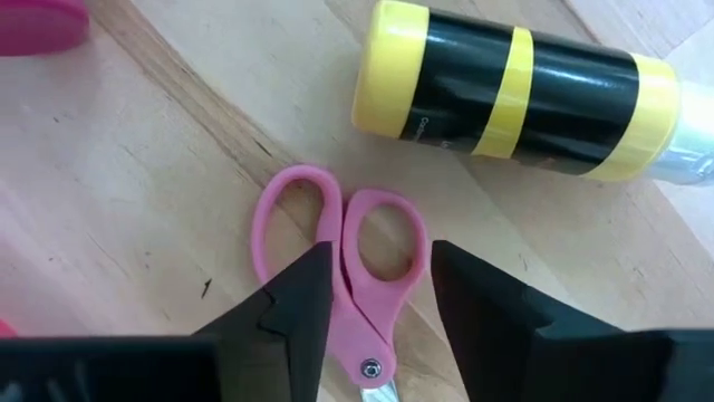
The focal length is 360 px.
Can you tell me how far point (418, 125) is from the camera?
0.296ft

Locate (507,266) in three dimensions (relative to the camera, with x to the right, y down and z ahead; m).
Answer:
(0.052, 0.023, 0.124)

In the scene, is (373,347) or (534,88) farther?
(373,347)

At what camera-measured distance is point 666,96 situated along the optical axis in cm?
8.6

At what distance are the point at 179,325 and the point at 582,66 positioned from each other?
5.67 inches

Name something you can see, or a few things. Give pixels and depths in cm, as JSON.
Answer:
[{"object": "yellow-and-black paint bottle", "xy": [524, 95], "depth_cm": 8.4}]

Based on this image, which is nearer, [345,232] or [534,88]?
[534,88]

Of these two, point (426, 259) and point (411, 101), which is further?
point (426, 259)

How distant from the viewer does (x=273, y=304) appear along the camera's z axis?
6.7cm

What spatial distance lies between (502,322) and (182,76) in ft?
0.370

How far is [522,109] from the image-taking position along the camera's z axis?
0.279 feet

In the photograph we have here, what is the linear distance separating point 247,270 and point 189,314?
26 millimetres

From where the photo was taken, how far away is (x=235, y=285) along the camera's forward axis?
0.124 meters

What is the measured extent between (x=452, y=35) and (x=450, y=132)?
2.2 cm

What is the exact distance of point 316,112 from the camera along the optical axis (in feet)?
0.380

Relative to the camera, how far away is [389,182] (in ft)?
0.391

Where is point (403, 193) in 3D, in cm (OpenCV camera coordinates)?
(1.6, -0.2, 12.0)

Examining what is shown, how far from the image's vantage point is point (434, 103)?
0.086 metres
